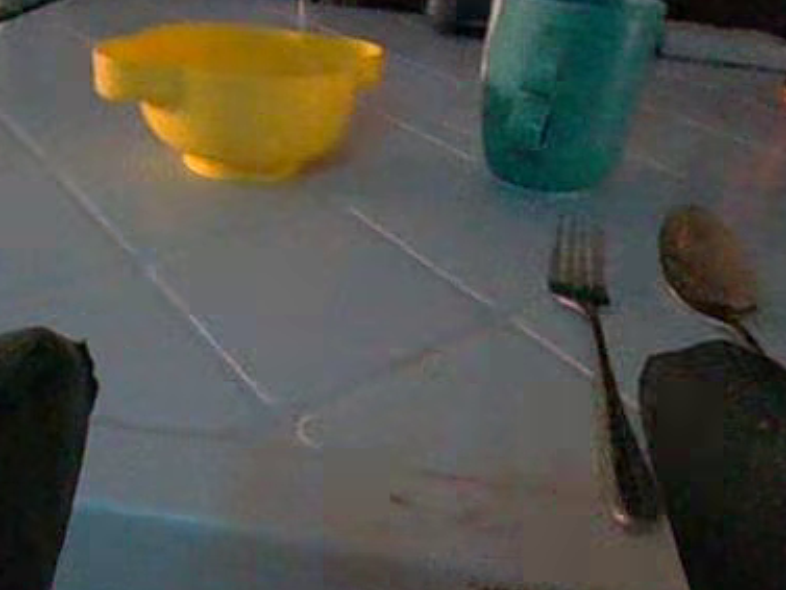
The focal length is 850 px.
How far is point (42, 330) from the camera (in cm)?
9.2
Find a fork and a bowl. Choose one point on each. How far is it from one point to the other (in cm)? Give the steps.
Fork: at (622, 453), depth ≈ 22.9 cm
Bowl: at (234, 96), depth ≈ 34.9 cm
Difference in the image plane ≈ 17.5 cm
Depth difference = 34.9 − 22.9 = 12.0 cm
Distance = √(difference in the image plane² + depth difference²) = √(17.5² + 12.0²) = 21.2 cm
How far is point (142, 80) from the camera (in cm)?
34.9
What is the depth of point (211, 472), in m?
0.21
